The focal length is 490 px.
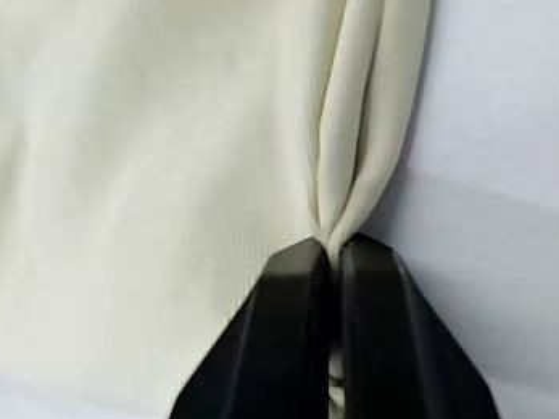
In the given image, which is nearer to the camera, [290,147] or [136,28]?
[290,147]

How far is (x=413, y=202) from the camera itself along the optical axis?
9.2 centimetres

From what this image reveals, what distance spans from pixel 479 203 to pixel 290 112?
0.04m

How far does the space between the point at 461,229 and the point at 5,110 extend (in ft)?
0.61

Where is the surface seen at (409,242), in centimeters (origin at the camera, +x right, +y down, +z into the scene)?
(2.5, 0.6, 9.1)

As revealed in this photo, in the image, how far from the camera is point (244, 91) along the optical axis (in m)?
0.11

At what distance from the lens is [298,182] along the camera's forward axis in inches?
3.77

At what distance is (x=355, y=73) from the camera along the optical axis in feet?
0.29

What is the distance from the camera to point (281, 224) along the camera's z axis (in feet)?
0.33

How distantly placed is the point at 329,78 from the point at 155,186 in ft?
0.18

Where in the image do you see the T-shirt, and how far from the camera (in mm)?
(149, 107), 131 mm

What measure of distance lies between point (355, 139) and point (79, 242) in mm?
96

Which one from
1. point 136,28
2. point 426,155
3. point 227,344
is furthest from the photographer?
point 136,28

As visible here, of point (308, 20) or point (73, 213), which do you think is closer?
point (308, 20)

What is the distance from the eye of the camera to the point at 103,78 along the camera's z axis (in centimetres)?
14.3

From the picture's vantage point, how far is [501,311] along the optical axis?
79mm

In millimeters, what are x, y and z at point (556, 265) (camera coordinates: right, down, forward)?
(46, 9, 74)

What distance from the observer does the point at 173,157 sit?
0.12 metres
